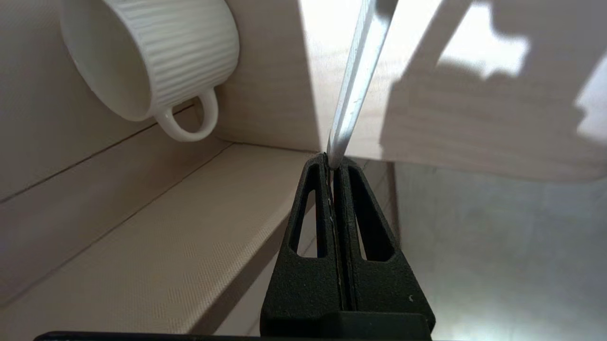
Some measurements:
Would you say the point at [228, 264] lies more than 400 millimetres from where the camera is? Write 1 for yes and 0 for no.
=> 0
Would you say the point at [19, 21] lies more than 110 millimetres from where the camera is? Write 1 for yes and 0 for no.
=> 1
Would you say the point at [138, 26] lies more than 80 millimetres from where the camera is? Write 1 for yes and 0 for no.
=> 1
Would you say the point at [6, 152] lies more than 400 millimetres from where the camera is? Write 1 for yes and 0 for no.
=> 0
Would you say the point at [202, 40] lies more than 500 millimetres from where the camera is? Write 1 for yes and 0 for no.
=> 0
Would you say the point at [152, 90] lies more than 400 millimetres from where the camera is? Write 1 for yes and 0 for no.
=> 0
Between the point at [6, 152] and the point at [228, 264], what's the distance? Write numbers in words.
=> One hundred eighty millimetres
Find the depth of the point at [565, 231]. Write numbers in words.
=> Nine hundred forty-seven millimetres
